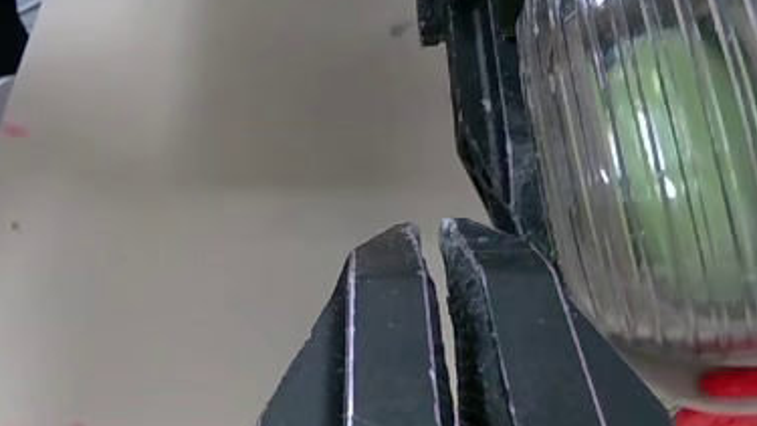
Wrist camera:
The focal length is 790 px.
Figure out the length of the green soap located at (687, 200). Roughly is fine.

4 cm

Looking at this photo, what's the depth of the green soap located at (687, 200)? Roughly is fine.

10 cm

